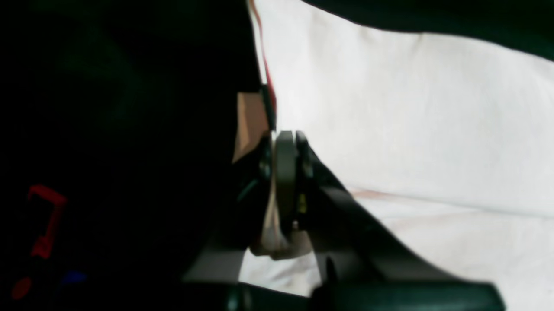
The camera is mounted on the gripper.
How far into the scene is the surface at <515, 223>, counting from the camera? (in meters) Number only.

0.145

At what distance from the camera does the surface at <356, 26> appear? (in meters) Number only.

0.141

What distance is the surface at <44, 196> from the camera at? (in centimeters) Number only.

18.0

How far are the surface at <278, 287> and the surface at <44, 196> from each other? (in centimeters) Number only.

19.3

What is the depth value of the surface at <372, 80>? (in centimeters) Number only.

14.4

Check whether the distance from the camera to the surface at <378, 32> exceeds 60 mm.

Yes

